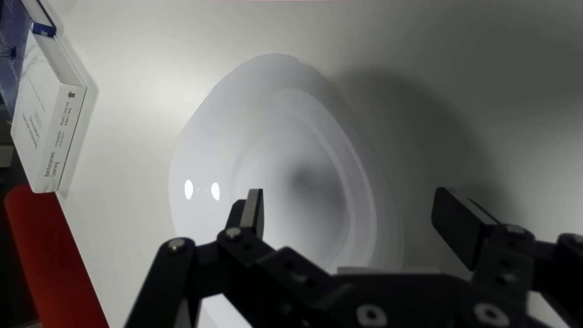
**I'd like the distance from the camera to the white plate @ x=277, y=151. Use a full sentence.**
The distance from the camera to the white plate @ x=277, y=151 is 26.2 cm.

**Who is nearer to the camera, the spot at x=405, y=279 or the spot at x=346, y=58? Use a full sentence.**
Of the spot at x=405, y=279 and the spot at x=346, y=58, the one in front from the camera's view is the spot at x=405, y=279.

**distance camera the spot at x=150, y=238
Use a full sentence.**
Relative to the camera, the spot at x=150, y=238 sits at a depth of 40.3 cm.

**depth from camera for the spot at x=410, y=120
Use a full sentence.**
The camera is separated from the spot at x=410, y=120 by 21.1 cm.

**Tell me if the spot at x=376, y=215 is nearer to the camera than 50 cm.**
Yes.

